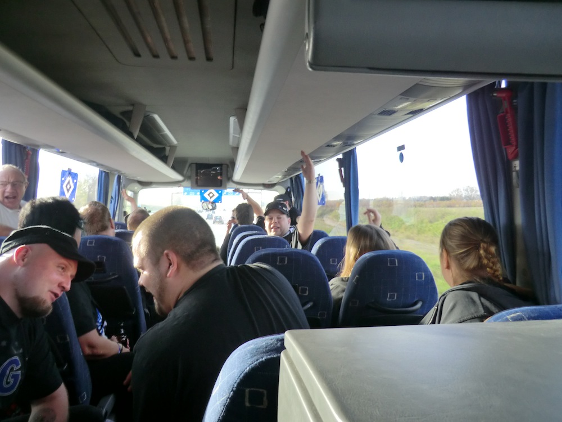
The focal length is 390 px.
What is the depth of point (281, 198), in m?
4.085
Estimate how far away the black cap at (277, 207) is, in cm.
278.0
